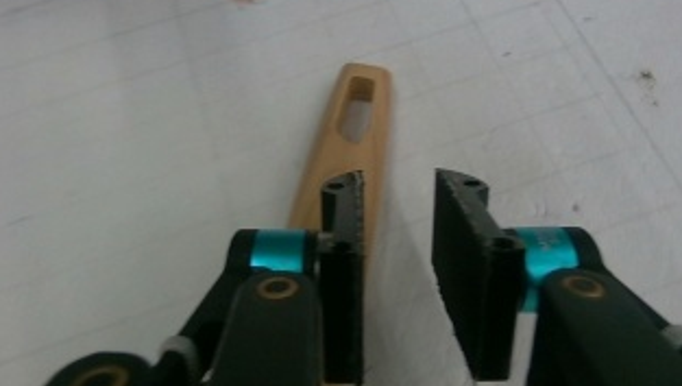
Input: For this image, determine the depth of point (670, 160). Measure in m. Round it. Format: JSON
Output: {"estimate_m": 0.14}
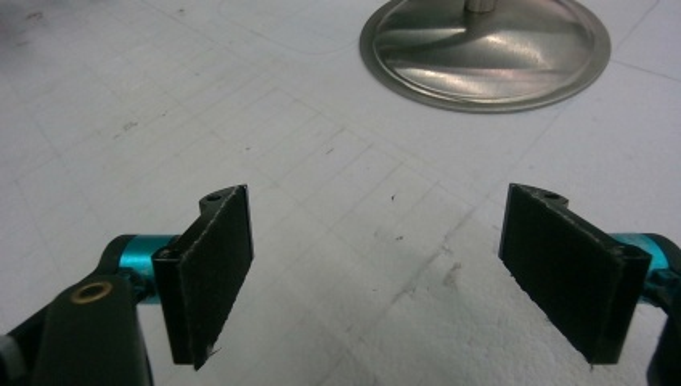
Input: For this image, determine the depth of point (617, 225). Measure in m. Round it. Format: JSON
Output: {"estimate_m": 0.13}
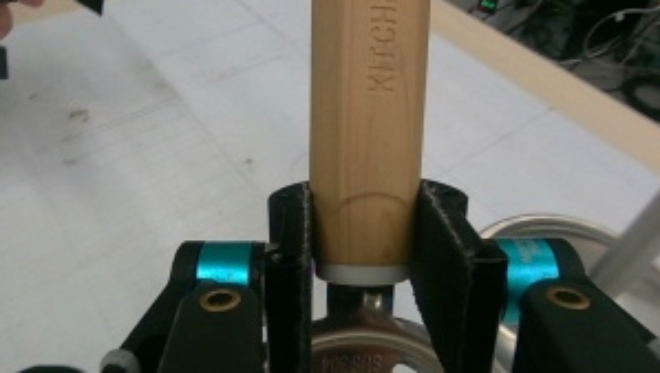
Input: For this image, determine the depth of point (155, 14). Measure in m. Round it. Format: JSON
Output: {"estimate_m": 0.50}
